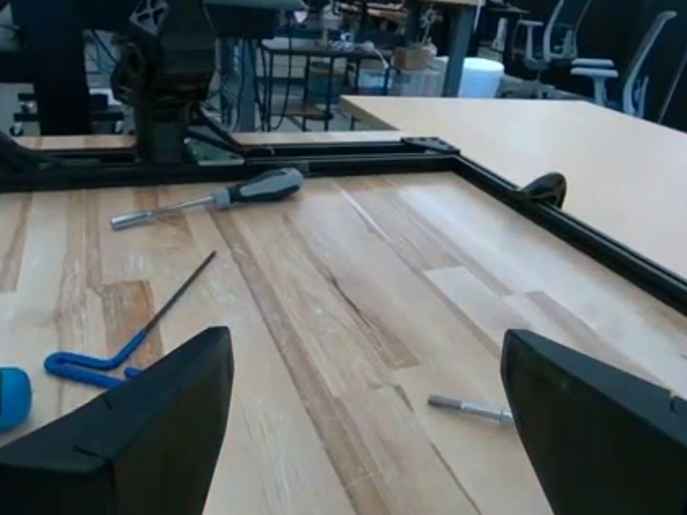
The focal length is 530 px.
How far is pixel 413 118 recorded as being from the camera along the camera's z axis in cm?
104.4

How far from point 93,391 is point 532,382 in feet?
0.877

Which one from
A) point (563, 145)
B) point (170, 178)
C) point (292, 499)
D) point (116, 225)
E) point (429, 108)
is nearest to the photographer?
point (292, 499)

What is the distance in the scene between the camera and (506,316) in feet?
1.349

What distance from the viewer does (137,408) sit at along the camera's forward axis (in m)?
0.068

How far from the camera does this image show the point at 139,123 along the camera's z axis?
0.550 m

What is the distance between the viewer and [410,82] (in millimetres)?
3291

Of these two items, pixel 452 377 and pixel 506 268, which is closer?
pixel 452 377

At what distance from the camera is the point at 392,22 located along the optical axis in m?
3.230

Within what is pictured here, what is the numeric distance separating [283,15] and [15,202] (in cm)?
57.3

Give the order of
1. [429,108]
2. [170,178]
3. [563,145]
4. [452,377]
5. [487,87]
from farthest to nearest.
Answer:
[487,87] → [429,108] → [563,145] → [170,178] → [452,377]

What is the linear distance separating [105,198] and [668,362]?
20.10 inches

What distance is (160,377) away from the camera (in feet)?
0.258

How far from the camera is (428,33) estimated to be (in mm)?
3336

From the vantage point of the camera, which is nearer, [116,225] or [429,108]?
[116,225]

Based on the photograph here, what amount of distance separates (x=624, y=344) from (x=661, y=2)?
498.6 centimetres

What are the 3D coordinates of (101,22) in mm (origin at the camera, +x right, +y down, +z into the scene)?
(-361, -352, 775)

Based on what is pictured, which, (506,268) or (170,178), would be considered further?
(170,178)

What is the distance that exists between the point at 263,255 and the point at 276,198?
128 mm

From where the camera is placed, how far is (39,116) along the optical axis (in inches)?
32.08

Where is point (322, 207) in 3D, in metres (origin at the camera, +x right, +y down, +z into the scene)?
(-0.023, -0.052, 0.559)

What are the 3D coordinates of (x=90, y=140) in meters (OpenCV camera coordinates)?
(-0.320, -0.148, 0.656)

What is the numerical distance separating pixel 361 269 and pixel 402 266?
39mm
